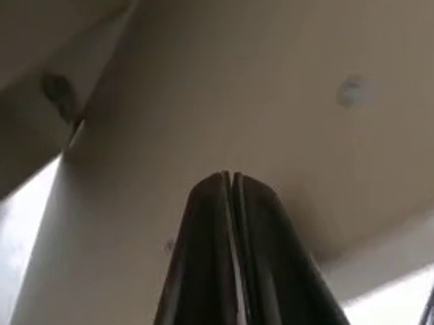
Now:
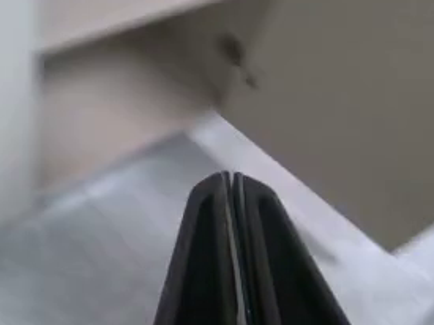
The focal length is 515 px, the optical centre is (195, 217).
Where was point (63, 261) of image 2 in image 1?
out of view
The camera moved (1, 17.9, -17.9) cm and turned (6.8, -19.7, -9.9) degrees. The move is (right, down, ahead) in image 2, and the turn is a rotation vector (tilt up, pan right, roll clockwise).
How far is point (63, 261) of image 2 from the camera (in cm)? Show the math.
Same point in image 1: out of view, so can't triangulate
Depth by eye ≈ 84.6 cm
